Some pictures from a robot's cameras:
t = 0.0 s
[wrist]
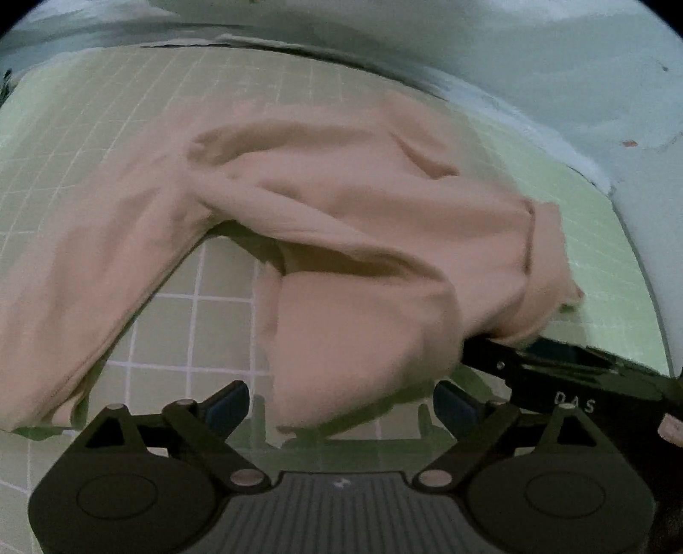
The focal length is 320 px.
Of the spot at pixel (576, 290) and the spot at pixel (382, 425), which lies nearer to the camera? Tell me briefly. Should be the spot at pixel (382, 425).
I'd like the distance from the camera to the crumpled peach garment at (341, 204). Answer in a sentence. I'd say 199 millimetres.
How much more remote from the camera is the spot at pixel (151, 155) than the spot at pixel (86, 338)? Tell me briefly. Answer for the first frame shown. Roughly 63 millimetres.
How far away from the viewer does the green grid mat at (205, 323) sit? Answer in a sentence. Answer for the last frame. The green grid mat at (205, 323) sits about 179 millimetres away.
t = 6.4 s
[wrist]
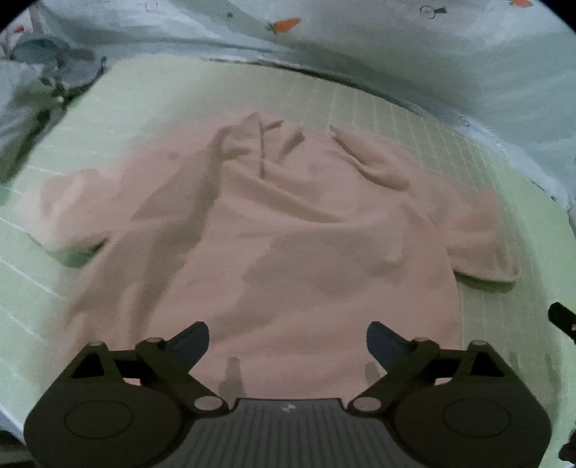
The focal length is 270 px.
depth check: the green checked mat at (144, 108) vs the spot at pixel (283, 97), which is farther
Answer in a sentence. The spot at pixel (283, 97) is deeper.
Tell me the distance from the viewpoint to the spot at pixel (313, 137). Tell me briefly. Roughly 339 millimetres from the viewpoint.
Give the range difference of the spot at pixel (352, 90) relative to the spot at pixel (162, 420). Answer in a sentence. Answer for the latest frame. It's 387 millimetres deeper.
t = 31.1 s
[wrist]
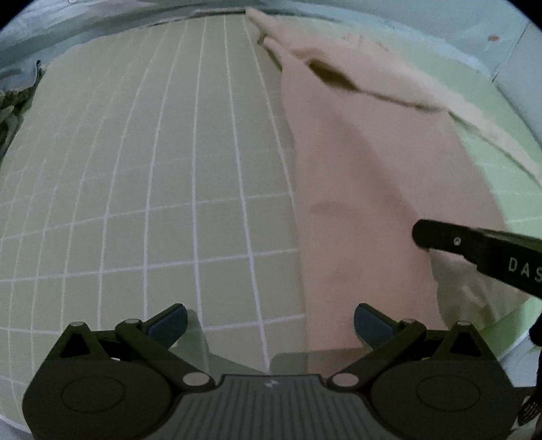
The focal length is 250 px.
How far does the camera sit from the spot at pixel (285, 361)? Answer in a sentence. That's 140 millimetres.
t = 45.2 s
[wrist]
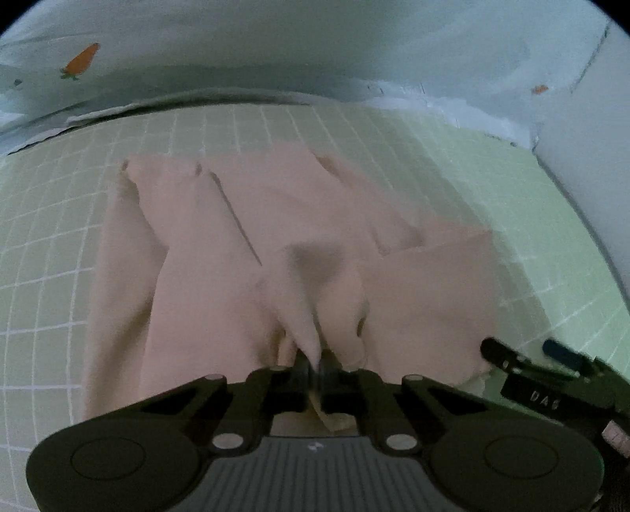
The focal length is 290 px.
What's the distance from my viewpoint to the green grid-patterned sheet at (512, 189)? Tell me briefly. Approximately 384 millimetres.
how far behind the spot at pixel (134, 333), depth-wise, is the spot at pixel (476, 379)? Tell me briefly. 38 millimetres more distance.
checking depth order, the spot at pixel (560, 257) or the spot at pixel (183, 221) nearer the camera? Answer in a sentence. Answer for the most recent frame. The spot at pixel (183, 221) is nearer the lens.
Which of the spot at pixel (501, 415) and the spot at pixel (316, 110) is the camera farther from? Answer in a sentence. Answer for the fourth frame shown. My answer is the spot at pixel (316, 110).
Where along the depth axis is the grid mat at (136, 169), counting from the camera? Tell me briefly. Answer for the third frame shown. Looks like 186 millimetres.
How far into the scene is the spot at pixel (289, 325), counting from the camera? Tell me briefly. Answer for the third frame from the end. Around 209 millimetres.
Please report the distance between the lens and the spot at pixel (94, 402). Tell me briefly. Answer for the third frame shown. Looks like 42 millimetres.
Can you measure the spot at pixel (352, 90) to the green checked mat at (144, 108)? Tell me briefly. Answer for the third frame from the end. 377 millimetres or so.
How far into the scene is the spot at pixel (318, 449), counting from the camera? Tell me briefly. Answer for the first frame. Close to 170 millimetres.
